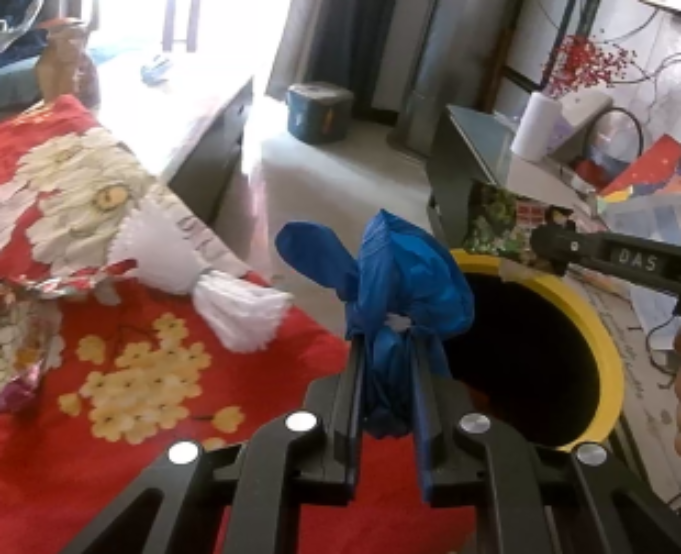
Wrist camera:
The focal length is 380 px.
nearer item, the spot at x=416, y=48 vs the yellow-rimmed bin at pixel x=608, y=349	the yellow-rimmed bin at pixel x=608, y=349
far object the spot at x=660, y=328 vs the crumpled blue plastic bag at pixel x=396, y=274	the spot at x=660, y=328
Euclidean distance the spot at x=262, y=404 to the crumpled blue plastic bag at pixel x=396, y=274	0.120 m
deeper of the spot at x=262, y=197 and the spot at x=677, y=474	the spot at x=262, y=197
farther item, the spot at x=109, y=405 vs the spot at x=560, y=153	the spot at x=560, y=153
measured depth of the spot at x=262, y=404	0.197 m
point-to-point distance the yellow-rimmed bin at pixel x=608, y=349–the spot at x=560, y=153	0.878 m
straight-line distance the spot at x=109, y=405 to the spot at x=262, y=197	1.278 m
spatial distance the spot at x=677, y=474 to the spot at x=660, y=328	0.279 m
